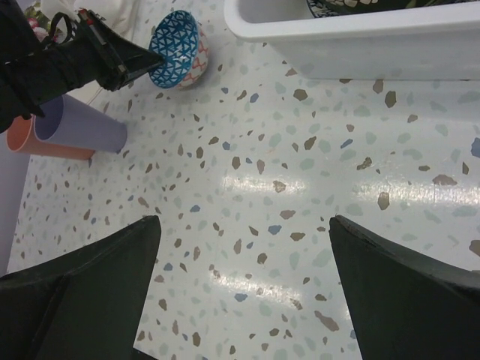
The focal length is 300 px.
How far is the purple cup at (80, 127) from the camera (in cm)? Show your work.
Physical size ~ 7.2 cm
Endpoints: (78, 147), (84, 104)
Apparent size = sqrt((84 - 78)**2 + (147 - 104)**2) = 43 px
Depth = focal length * physical size / apparent size = 300 * 7.2 / 43 = 50.2 cm
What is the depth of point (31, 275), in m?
0.073
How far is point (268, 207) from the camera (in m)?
0.395
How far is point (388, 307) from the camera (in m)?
0.087
